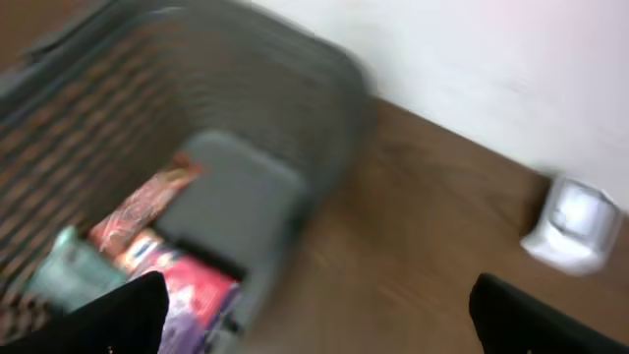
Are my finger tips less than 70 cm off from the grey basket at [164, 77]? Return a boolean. True
